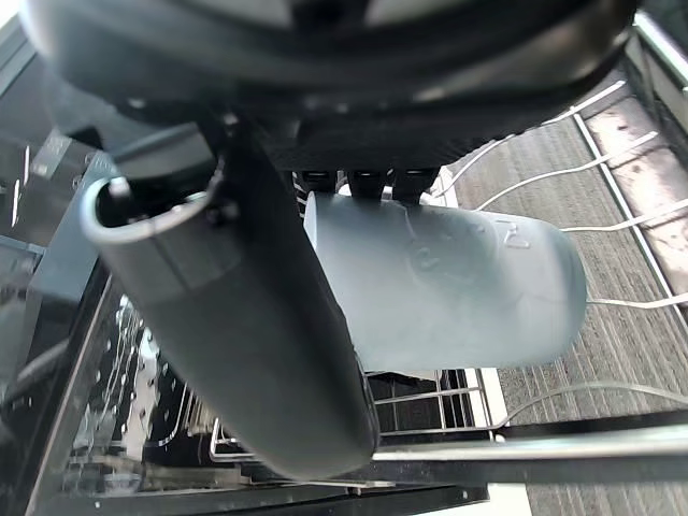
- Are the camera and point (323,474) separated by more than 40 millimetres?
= yes
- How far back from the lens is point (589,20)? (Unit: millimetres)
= 43
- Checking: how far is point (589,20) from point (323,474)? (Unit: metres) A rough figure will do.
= 0.10
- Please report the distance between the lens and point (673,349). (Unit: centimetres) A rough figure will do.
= 45
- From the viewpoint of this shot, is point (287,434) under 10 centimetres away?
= yes
